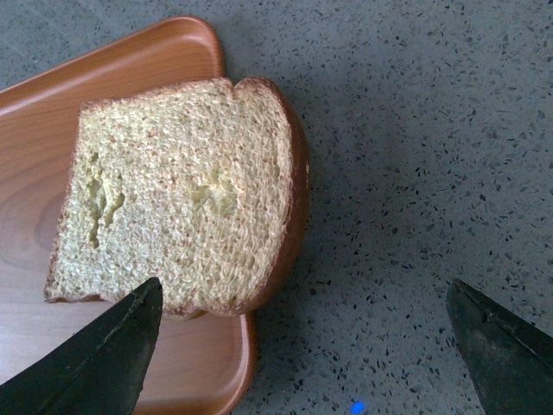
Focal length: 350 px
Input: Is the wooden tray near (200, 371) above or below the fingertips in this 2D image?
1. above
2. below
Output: 2.
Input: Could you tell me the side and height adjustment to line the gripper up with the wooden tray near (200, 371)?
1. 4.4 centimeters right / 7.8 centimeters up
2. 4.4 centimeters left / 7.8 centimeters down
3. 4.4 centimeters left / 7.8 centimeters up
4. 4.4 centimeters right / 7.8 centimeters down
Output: 2.
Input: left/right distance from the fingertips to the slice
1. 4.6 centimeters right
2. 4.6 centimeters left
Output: 2.
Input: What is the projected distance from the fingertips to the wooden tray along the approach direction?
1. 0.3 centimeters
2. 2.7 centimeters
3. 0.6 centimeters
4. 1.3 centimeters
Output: 2.
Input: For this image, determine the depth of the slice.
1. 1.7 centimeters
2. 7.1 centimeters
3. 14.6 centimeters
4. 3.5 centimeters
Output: 3.
